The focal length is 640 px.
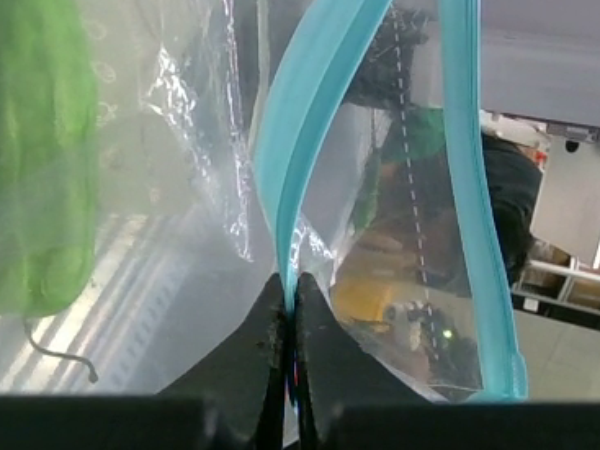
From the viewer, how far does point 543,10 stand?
2.415ft

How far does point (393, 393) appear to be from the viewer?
0.083m

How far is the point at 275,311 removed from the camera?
0.118 metres

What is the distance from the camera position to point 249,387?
84 millimetres

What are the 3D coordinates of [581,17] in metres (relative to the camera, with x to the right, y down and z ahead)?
(0.322, -0.238, 0.724)

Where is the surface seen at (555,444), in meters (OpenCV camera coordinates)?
(0.013, 0.011, 0.033)

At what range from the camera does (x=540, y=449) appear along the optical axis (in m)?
0.033

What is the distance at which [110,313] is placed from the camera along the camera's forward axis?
435 mm

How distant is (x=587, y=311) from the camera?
4.094 meters

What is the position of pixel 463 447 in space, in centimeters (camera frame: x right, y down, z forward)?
(0.8, 1.1, 3.3)

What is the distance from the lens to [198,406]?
0.115ft

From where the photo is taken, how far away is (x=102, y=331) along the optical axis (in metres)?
0.429
